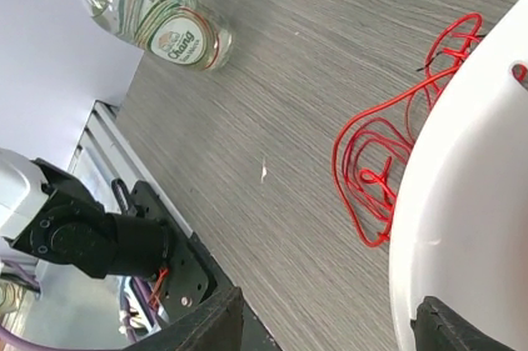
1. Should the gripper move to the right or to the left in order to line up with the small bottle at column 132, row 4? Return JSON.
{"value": "left"}
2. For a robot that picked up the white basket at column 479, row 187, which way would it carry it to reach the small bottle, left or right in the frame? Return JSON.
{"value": "left"}
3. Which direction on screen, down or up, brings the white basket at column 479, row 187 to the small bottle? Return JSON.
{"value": "up"}
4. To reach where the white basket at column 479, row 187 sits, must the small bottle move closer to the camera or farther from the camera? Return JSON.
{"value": "closer"}
